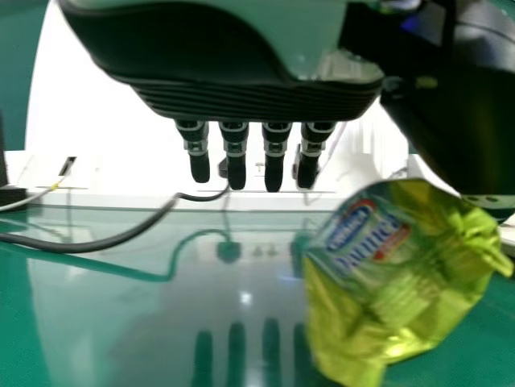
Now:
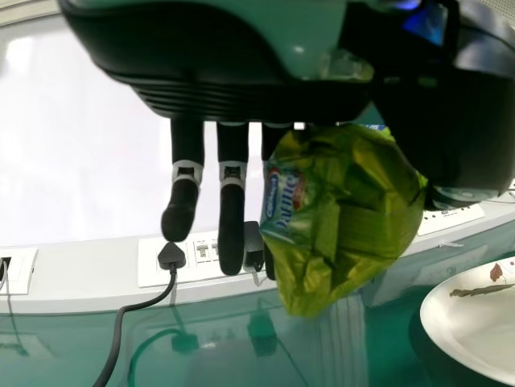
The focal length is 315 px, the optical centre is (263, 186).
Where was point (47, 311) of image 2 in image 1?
[104, 205]
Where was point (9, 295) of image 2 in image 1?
[70, 188]
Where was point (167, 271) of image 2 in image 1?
[224, 179]
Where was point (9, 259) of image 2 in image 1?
[74, 158]
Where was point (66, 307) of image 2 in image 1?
[122, 203]
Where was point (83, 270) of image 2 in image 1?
[143, 173]
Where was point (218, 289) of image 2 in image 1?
[268, 202]
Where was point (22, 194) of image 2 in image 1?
[95, 104]
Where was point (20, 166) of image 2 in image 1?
[96, 79]
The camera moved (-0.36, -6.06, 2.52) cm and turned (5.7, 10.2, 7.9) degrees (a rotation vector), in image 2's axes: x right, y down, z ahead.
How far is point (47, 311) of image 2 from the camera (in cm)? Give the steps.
Match in image 1: (104, 205)
Lens distortion: too large to triangulate
Depth ≈ 32.6 cm
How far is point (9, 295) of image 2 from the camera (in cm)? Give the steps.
Match in image 1: (70, 188)
Lens distortion: too large to triangulate
Depth ≈ 31.7 cm
